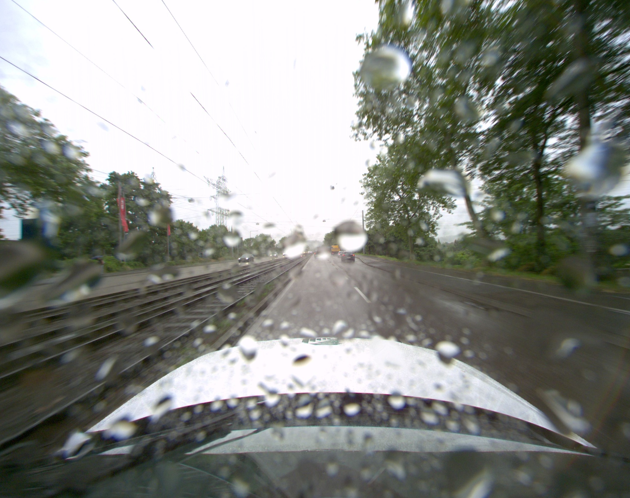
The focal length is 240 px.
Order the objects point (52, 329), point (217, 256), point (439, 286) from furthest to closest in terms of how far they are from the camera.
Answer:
point (217, 256), point (439, 286), point (52, 329)

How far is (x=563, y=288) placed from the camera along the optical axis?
7.34 meters

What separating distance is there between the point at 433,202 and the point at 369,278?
50.7 ft

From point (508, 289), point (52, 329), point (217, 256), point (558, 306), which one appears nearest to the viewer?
point (558, 306)

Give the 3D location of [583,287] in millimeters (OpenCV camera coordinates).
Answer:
(8056, 1133, 7051)

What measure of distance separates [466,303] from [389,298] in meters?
2.14

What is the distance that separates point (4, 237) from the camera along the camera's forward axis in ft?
57.9

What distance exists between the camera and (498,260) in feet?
63.4

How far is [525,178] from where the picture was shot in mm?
18815

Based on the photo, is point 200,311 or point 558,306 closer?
point 558,306

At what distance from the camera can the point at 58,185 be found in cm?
1664

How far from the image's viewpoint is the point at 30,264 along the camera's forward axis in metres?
19.6

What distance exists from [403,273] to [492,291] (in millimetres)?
7418

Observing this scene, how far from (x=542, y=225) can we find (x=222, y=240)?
69.7 metres

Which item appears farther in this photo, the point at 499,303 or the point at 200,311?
the point at 200,311

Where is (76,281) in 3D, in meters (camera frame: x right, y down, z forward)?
(-17.77, 2.39, 18.09)

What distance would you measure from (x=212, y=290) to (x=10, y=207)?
23137 millimetres

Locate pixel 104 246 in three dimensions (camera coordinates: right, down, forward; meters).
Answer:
(-26.39, -0.32, 30.37)

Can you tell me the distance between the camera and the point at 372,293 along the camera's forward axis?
8837mm

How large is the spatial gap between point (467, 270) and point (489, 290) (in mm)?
5602

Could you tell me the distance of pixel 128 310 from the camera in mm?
7905

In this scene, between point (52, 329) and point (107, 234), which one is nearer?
point (52, 329)

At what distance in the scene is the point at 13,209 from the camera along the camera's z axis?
2006 cm
